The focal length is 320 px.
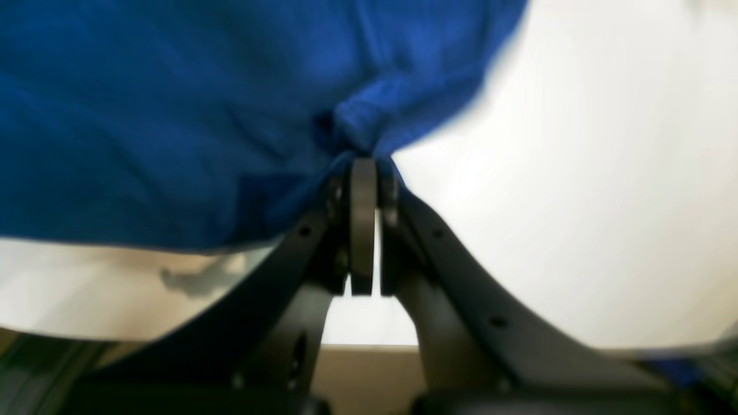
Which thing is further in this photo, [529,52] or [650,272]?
[650,272]

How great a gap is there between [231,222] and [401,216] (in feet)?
0.45

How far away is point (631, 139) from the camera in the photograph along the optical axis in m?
0.27

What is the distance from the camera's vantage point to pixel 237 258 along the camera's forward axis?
8.79 inches

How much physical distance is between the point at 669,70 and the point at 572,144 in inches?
3.94

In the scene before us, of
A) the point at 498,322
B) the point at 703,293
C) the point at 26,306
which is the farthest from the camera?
the point at 703,293

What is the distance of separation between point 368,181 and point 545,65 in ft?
0.67

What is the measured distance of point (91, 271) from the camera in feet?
0.67

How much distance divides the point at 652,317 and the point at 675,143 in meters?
0.21

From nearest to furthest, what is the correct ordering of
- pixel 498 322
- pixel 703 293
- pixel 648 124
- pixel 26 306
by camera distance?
pixel 498 322, pixel 26 306, pixel 648 124, pixel 703 293

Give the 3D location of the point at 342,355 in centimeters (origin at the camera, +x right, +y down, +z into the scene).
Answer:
(-2.3, 12.7, 27.3)

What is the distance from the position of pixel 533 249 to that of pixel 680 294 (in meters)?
0.23

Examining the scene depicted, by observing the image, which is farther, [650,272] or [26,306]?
[650,272]

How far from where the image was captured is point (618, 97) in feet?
0.82

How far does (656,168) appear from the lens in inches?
11.27

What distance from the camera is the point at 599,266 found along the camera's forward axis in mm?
313

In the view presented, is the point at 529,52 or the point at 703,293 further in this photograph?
the point at 703,293

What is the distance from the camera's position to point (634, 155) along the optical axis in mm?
275

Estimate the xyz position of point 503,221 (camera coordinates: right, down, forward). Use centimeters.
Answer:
(11.3, 1.1, 26.6)

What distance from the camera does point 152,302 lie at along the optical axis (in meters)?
0.22

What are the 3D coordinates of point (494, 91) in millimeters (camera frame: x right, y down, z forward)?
(89, -83, 225)

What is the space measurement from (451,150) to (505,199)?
6.7cm

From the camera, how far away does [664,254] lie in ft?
1.08
